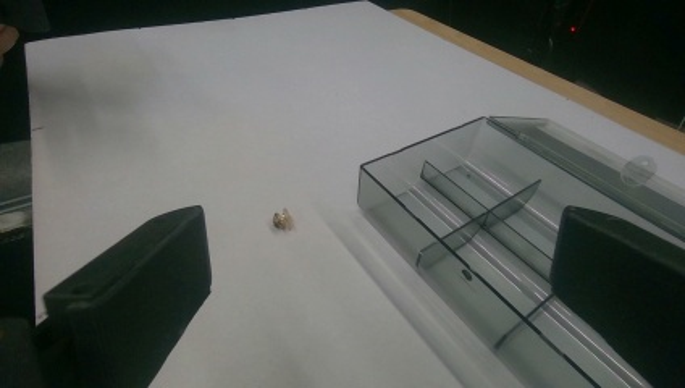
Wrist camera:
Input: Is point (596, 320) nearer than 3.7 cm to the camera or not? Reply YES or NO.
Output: NO
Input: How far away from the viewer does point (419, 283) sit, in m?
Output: The camera is 0.213 m from point (419, 283).
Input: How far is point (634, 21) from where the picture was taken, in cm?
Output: The depth is 144.2 cm.
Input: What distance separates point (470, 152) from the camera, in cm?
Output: Point (470, 152) sits about 29.2 cm away.
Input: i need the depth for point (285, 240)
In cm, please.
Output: Depth: 23.0 cm.
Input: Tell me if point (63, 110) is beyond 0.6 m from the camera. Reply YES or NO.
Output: NO
